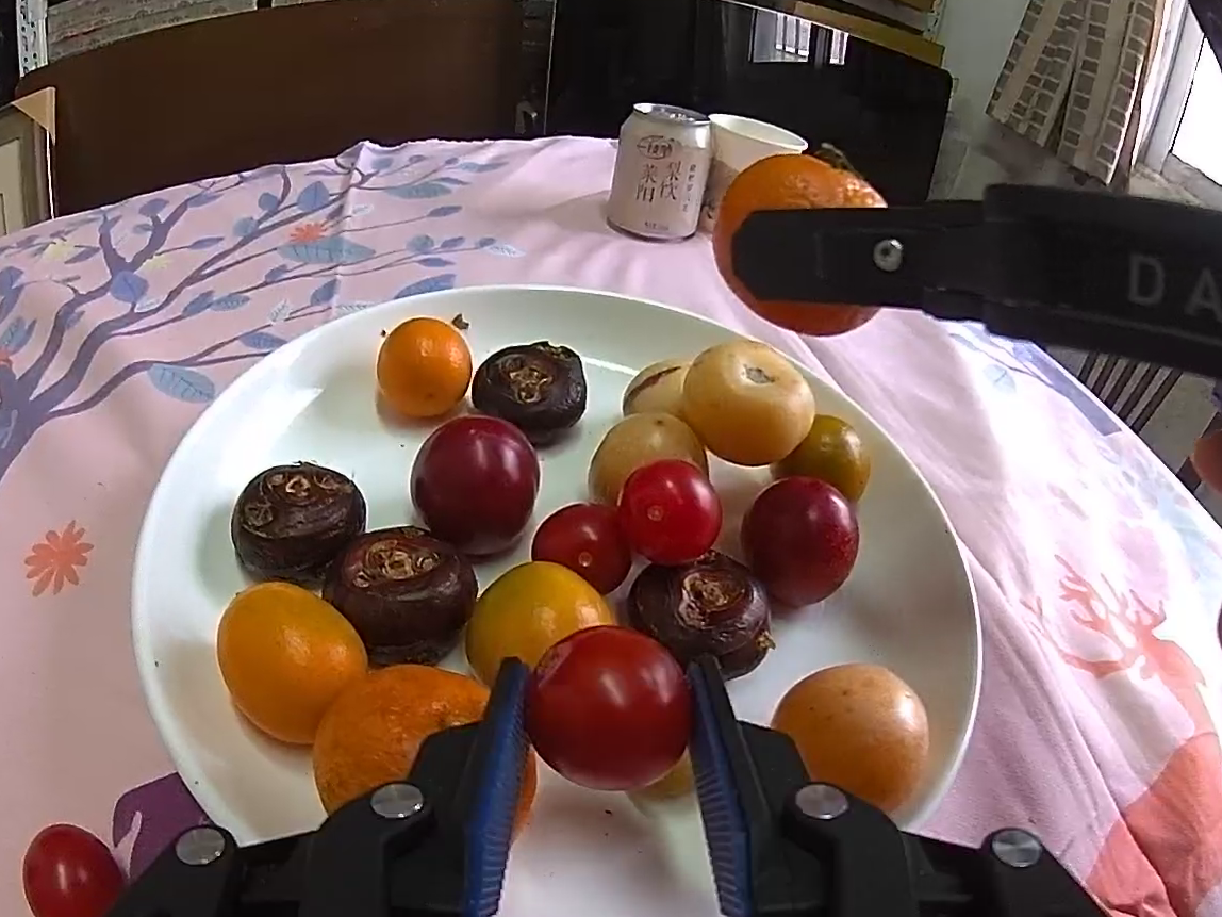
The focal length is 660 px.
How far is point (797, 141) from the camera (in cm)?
41.5
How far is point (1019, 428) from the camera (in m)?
0.313
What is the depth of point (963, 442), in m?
0.293
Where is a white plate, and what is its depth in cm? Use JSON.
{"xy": [925, 497], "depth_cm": 21.8}
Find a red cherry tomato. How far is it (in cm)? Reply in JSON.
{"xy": [608, 708], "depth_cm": 10.8}
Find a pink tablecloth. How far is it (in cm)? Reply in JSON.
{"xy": [84, 370], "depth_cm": 24.8}
